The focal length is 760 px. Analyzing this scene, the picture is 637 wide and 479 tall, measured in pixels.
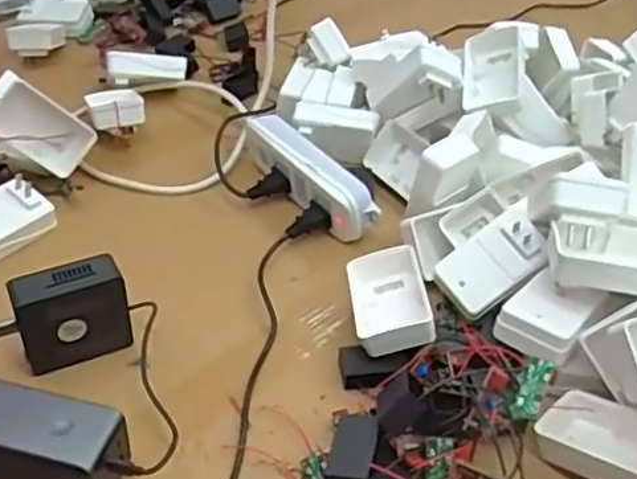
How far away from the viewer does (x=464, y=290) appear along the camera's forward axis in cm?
60.0

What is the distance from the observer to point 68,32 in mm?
952

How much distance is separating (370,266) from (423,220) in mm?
74

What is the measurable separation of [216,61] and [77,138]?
10.76 inches

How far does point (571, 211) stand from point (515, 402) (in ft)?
0.49

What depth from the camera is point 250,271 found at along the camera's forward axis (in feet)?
2.10

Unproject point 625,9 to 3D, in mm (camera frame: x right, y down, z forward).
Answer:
(452, -338, 1134)

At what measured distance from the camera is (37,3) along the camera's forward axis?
980 mm

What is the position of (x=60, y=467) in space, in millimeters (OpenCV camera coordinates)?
(-152, 135, 442)

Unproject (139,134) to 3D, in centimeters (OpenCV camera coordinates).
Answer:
(-18.8, -11.1, 79.3)

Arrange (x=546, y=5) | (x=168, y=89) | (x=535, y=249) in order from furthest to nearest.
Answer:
(x=546, y=5) → (x=168, y=89) → (x=535, y=249)

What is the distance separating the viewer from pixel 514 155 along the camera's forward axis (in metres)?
0.70

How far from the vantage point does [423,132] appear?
2.502ft

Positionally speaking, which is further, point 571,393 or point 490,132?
point 490,132

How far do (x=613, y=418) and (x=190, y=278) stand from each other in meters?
0.34

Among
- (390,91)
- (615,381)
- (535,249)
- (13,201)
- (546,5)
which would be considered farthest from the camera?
(546,5)

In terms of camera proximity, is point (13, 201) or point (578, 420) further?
point (13, 201)

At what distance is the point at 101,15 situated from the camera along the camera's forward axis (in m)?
0.96

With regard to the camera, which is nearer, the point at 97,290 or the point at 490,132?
the point at 97,290

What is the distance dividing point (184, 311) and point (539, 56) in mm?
457

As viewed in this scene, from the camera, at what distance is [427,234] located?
0.66 metres

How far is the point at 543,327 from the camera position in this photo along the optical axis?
54.4cm

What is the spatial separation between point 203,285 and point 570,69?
42.5 cm
